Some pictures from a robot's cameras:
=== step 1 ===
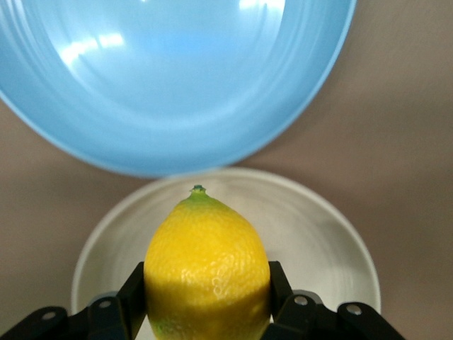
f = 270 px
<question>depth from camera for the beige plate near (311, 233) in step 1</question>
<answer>Roughly 18.3cm.</answer>
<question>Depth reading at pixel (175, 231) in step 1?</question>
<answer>The depth is 12.6cm.</answer>
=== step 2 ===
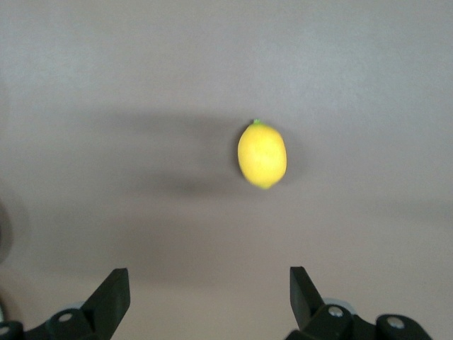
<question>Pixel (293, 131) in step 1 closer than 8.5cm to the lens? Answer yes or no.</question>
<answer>No</answer>
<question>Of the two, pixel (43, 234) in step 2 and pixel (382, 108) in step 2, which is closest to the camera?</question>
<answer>Pretty sure it's pixel (382, 108) in step 2.</answer>
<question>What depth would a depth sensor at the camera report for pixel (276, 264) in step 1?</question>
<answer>Close to 14.8cm.</answer>
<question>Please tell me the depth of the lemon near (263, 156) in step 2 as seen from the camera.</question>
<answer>32.1cm or so.</answer>
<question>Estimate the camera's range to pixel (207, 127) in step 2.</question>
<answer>Depth: 38.0cm.</answer>
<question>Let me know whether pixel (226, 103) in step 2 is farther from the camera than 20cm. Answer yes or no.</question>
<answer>Yes</answer>
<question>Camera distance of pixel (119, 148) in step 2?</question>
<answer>The camera is 40.3cm from pixel (119, 148) in step 2.</answer>
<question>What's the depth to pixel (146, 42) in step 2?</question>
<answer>It's roughly 36.1cm from the lens.</answer>
